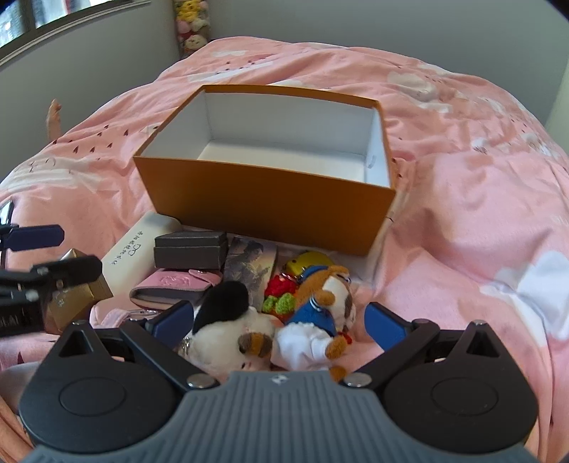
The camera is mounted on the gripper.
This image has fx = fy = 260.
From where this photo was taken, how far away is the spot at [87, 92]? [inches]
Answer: 40.6
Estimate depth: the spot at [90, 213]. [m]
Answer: 0.310
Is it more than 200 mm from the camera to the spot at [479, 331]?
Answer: No
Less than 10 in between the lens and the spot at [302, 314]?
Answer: Yes
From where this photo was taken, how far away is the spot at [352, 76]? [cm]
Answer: 52.5
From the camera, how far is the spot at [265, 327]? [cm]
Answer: 19.9
